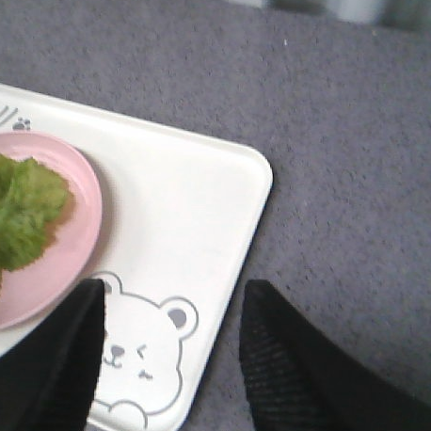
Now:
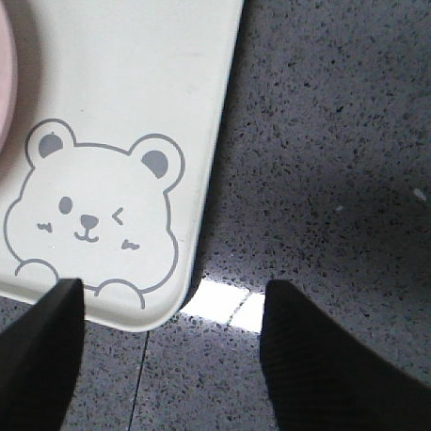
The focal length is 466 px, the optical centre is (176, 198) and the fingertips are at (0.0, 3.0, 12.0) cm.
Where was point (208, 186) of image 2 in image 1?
[215, 341]
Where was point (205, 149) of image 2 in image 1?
[216, 315]
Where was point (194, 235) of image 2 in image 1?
[197, 376]
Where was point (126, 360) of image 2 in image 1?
out of view
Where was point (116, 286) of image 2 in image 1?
[127, 406]
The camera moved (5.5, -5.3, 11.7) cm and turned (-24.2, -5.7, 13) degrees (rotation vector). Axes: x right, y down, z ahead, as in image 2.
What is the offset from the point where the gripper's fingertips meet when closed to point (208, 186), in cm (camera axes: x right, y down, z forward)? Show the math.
Same point in image 1: (215, 341)
Lens distortion: small
With the camera's turn undone = (215, 341) rotated by (24.2, 5.7, -13) degrees = (269, 124)
Shift in y = 124 - 186 = -62 px
Pixels from centre = 124 - 198 = -74 px
Depth = (focal length · move down - pixels from centre · move ahead) / shift = (466 · (-5.3) - (-74) · 11.7) / (-62) = (-2469.8 - (-865.8)) / (-62) = -1604 / (-62) = 25.9 cm
Right of the camera = (x - centre x) · depth / focal length = (208 - 176) · 25.9 / 466 = 1.8 cm
Down from the camera = (y - centre y) · depth / focal length = (186 - 198) · 25.9 / 466 = -0.7 cm
Offset = (right, down, depth) - fingertips = (1.8, -0.7, 25.9) - (0.0, 3.0, 12.0) = (1.8, -3.7, 13.9) cm
Would closing now pinch that exact spot? no
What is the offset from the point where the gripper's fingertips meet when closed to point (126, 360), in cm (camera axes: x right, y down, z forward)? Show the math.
Same point in image 1: out of view, so can't triangulate
Depth ≈ 27.7 cm
Right of the camera = (x - centre x) · depth / focal length = (126 - 176) · 27.7 / 466 = -3.0 cm
Down from the camera = (y - centre y) · depth / focal length = (360 - 198) · 27.7 / 466 = 9.6 cm
Offset = (right, down, depth) - fingertips = (-3.0, 9.6, 27.7) - (0.0, 3.0, 12.0) = (-3.0, 6.6, 15.7) cm
Would closing now pinch that exact spot? no
